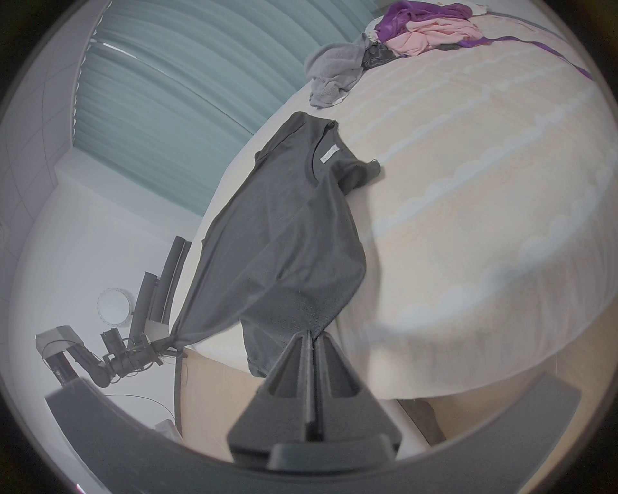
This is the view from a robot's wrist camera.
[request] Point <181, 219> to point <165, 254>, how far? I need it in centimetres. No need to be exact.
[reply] 59 cm
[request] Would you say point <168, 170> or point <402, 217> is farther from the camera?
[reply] point <168, 170>
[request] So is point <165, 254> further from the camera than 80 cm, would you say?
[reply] yes
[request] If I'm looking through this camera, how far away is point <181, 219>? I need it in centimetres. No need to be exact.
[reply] 215 cm
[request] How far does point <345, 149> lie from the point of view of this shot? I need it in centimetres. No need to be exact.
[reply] 21 cm
